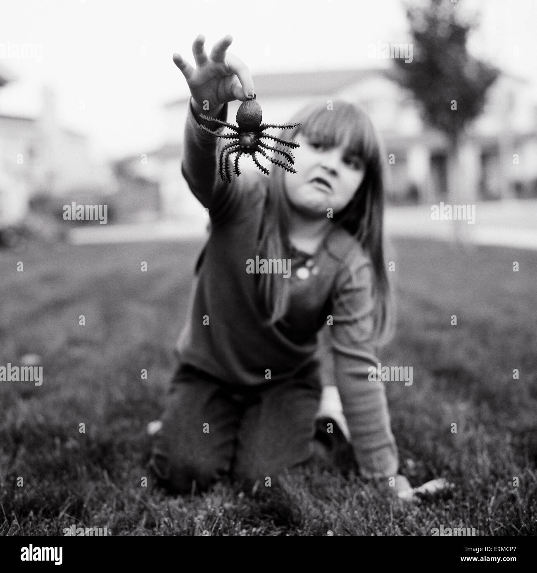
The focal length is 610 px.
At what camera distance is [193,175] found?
62.2 inches

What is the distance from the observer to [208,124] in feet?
4.69

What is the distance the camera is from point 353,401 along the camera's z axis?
1.92 m

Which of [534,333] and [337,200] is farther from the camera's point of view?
[534,333]

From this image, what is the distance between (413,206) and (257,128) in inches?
962

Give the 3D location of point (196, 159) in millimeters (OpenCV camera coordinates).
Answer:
(-181, -318, 1527)

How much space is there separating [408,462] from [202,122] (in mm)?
1256

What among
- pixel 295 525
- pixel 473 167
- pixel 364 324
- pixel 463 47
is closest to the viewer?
pixel 295 525

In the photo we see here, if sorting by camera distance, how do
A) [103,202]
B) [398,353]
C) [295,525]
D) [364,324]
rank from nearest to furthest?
[295,525] < [364,324] < [398,353] < [103,202]

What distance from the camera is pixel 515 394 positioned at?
99.7 inches

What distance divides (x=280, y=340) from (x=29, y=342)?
7.04 feet

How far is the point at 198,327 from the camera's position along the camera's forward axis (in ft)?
6.94

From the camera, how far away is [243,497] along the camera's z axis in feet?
5.87

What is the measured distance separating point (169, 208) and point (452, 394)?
2370 cm

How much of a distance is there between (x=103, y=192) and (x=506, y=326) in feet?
72.5

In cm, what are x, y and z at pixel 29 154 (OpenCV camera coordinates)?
(-658, -364, 1681)

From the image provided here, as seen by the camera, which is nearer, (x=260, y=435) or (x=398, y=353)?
(x=260, y=435)

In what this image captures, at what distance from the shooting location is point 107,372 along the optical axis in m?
3.03

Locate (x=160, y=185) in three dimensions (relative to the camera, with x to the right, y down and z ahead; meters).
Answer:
(-4.74, -4.41, 26.70)

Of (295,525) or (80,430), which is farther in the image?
(80,430)

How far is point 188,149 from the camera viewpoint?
1.53 meters

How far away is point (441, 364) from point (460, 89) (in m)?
6.24

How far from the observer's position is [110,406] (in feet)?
8.21
